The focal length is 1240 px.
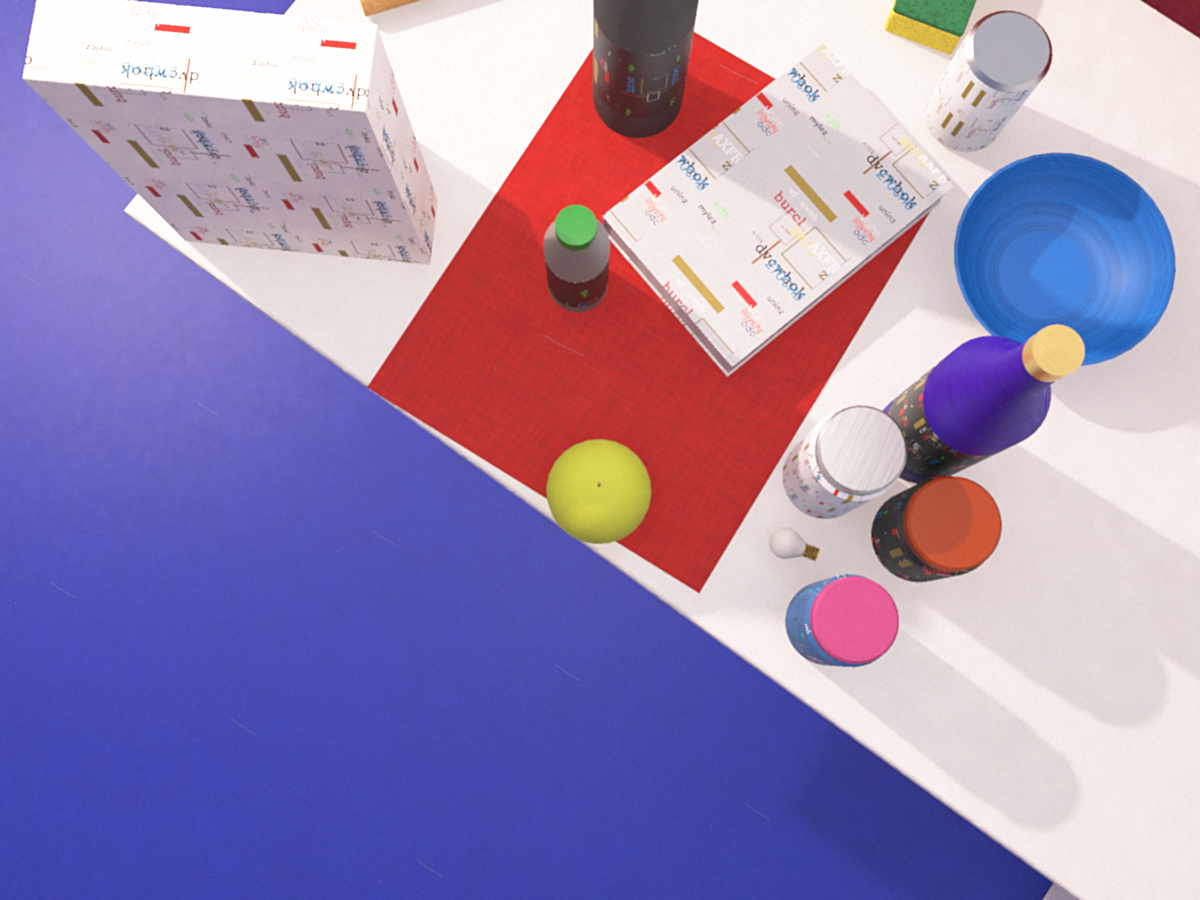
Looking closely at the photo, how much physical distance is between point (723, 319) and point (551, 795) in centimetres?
97.3

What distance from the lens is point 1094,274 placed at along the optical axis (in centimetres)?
102.6

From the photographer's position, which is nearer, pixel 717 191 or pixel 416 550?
pixel 717 191

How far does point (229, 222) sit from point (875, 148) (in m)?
0.518

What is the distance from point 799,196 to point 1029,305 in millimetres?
212

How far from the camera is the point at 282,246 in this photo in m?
1.016

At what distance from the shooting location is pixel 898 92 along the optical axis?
1055mm

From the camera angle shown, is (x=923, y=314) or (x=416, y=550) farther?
(x=416, y=550)

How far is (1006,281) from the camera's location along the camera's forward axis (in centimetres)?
102.5

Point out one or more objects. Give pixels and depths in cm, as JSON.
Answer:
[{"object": "bowl", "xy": [1065, 253], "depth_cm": 102.9}, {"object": "box", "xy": [242, 123], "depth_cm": 76.9}]

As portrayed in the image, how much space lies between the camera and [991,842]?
1735 mm

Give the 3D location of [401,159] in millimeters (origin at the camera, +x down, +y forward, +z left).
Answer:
(-201, 859, 137)

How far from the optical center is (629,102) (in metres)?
0.979

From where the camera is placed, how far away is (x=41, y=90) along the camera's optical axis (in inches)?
29.50

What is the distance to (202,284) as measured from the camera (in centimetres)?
185.4

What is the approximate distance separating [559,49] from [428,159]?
0.148 metres

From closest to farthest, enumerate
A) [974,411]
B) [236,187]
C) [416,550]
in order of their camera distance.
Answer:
[974,411] → [236,187] → [416,550]

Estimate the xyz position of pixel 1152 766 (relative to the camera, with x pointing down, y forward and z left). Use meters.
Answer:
(0.247, 0.968, -0.431)
